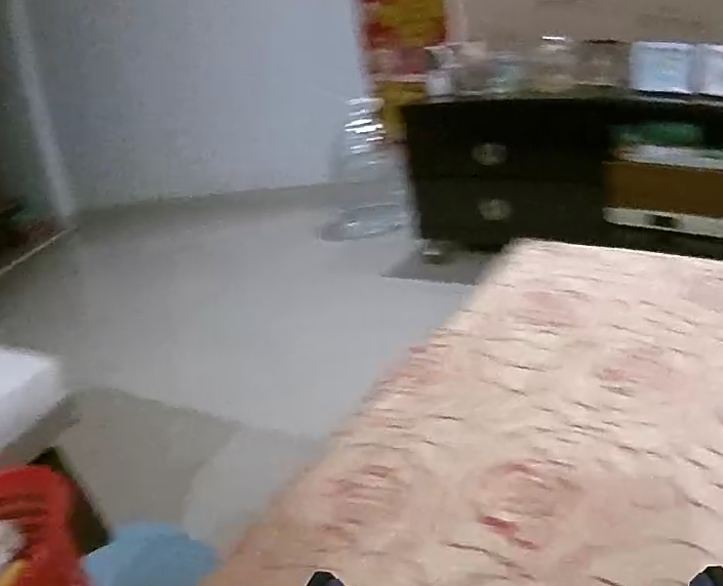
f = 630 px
Distance from camera to the spot at pixel <6, 185>: does it exceed 170 centimetres?
Options: No | Yes
-> Yes
How long would a straight line from the spot at pixel <165, 304> to the spot at pixel <154, 158> be?
Options: 72 centimetres | 129 centimetres | 40 centimetres
-> 129 centimetres
More than 200 centimetres between the camera and the spot at pixel <154, 158>?
Options: Yes | No
-> Yes
Is the distance from the camera to the spot at pixel <165, 304> smaller than the distance from the camera to the spot at pixel <190, 31>?
Options: No | Yes
-> Yes
The spot at pixel <496, 563> is it farther from camera than the spot at pixel <116, 8>?
Options: Yes | No
-> No
So how far away from us is the spot at pixel <279, 301> in this picture?
Options: 175 centimetres | 110 centimetres
-> 175 centimetres
